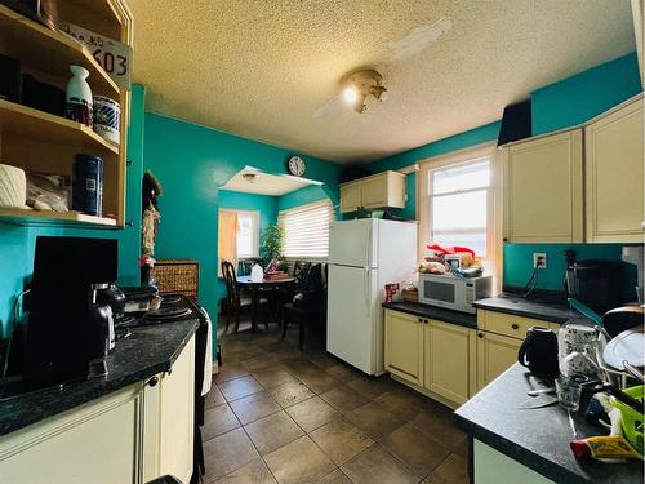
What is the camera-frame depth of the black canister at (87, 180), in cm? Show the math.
Edges: (88, 153), (85, 214)
Real size parallel to the image plane ≈ 21.5 cm
Size in pixels = √((88 − 85)² + (214 − 153)²) = 61 px
Focal length ≈ 260 px
Depth = focal length × real size / size in pixels = 260 × 21.5 / 61 = 91.6 cm
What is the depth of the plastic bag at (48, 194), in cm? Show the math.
Edges: (26, 192), (69, 192)
Real size parallel to the image plane ≈ 14.7 cm
Size in pixels = 69 − 26 = 43 px
Depth = focal length × real size / size in pixels = 260 × 14.7 / 43 = 88.9 cm
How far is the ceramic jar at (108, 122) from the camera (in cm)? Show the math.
Edges: (107, 96), (107, 141)
Real size parallel to the image plane ≈ 16.8 cm
Size in pixels = 141 − 96 = 45 px
Depth = focal length × real size / size in pixels = 260 × 16.8 / 45 = 97.1 cm
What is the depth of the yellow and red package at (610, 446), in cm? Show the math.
Edges: (570, 448), (634, 448)
Real size parallel to the image plane ≈ 13.7 cm
Size in pixels = 634 − 570 = 64 px
Depth = focal length × real size / size in pixels = 260 × 13.7 / 64 = 55.7 cm
